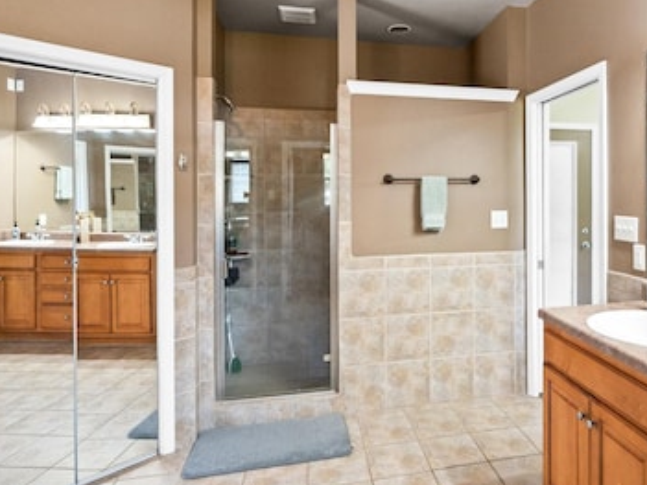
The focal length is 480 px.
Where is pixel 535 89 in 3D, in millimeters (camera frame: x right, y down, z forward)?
(1427, -1030, 2930)

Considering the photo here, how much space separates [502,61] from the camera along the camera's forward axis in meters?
3.15

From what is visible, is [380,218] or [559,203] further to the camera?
[559,203]

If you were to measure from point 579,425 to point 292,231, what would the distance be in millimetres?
2357

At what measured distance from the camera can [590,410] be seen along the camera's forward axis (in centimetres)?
159

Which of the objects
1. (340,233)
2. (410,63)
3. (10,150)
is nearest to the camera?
(10,150)

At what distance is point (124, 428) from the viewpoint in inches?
112

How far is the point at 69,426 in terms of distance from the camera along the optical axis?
2731mm

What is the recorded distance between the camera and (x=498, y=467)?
2446 millimetres

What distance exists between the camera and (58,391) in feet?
8.81

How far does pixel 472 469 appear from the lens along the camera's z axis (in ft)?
8.06

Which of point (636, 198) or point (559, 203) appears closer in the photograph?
point (636, 198)

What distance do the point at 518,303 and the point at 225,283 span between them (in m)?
1.99

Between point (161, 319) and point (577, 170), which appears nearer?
point (161, 319)

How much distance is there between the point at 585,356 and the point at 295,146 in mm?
2496

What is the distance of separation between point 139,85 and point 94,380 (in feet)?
4.97

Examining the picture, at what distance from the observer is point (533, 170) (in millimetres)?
3045

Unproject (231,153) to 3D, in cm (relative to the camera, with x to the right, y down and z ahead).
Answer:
(-58, -61, 337)

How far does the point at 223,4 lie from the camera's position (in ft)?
11.0

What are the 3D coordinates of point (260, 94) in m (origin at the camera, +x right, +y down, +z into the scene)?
(-0.46, -1.19, 3.90)

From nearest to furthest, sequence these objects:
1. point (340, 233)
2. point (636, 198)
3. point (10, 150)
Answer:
point (636, 198) → point (10, 150) → point (340, 233)

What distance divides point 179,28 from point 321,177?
1.23 metres

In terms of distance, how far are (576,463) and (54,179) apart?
2565 millimetres
